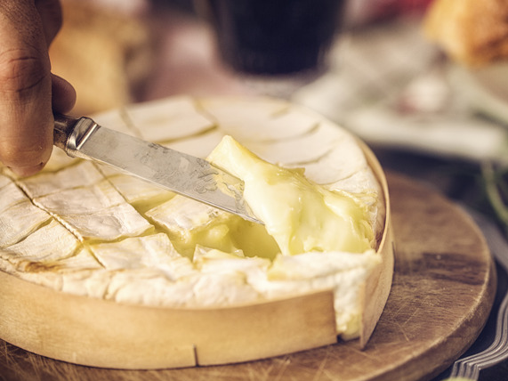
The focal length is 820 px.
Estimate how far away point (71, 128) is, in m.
0.238
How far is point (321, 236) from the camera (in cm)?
23.2
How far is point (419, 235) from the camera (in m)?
0.283
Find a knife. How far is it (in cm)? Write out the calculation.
Location: (151, 163)
Opposite edges: (55, 125), (263, 223)
Size in pixels = √((263 - 55)² + (223 - 125)²) = 230 px
Actual size ≈ 6.8 cm
Distance from the camera = focal length · actual size / size in pixels = 820 · 6.8 / 230 = 24.2 cm
